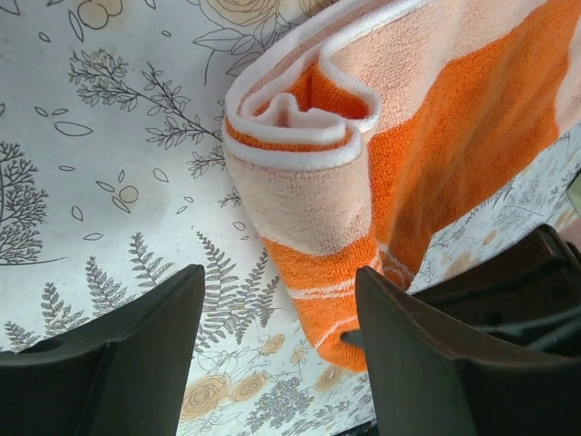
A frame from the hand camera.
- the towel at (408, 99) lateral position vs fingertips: Right by 2.3 inches.
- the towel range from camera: 7.1 inches.
